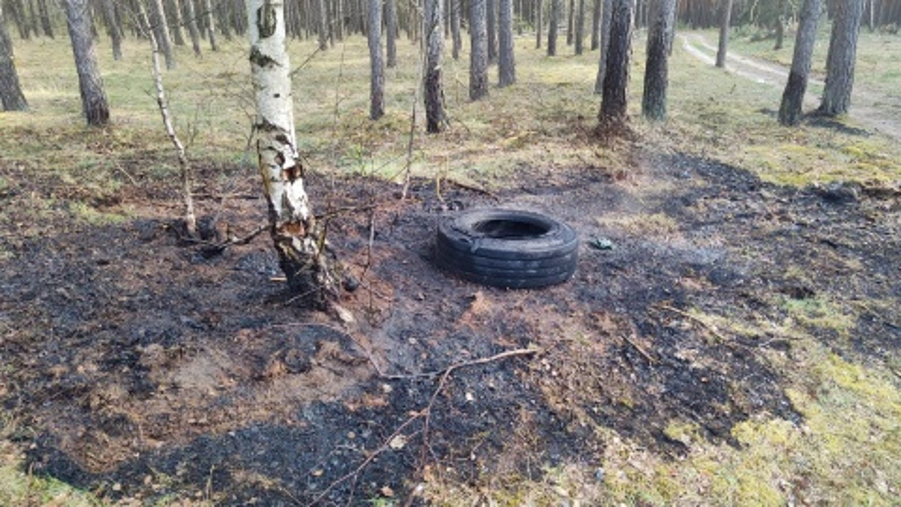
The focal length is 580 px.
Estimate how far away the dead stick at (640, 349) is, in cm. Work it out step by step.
Edges: (623, 336), (656, 364)
Actual span ~ 31.4 cm
Span in pixels = sqrt((656 - 623)**2 + (364 - 336)**2) = 43 px
Depth = focal length * actual span / span in pixels = 580 * 31.4 / 43 = 423.5 cm
